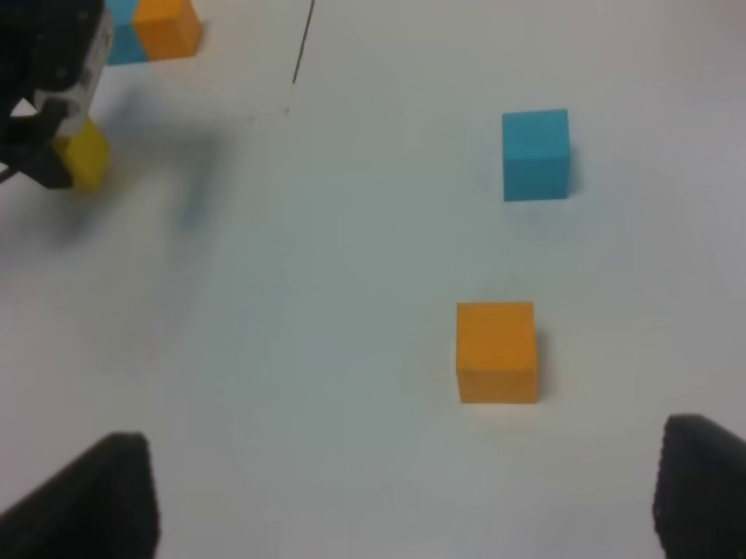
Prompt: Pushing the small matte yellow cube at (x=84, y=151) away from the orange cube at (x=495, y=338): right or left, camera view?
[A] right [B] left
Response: B

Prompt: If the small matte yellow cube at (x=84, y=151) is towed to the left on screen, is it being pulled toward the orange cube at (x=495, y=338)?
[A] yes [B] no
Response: B

